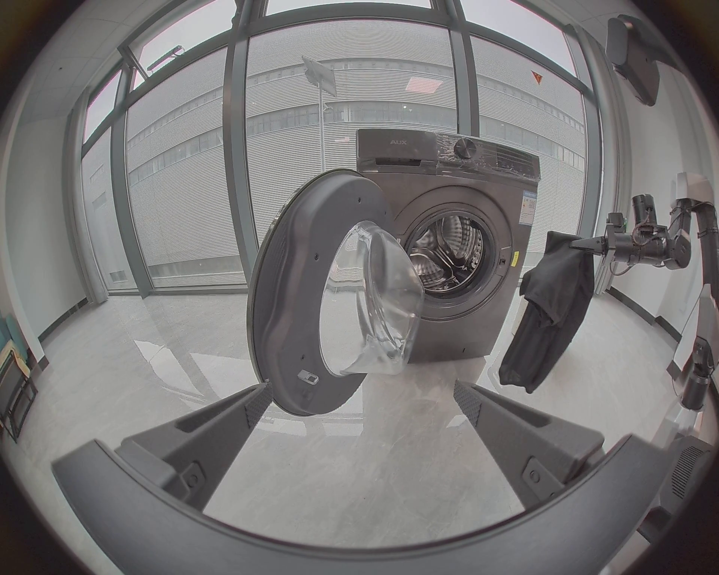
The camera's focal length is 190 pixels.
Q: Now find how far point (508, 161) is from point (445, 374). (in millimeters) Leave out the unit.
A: 807
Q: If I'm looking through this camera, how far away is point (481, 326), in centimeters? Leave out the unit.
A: 69.1
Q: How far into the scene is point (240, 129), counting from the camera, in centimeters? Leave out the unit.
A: 91.6
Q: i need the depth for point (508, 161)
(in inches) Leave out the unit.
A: 16.6
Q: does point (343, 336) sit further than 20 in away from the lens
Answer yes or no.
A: No.
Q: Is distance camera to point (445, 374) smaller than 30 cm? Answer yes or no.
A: No.
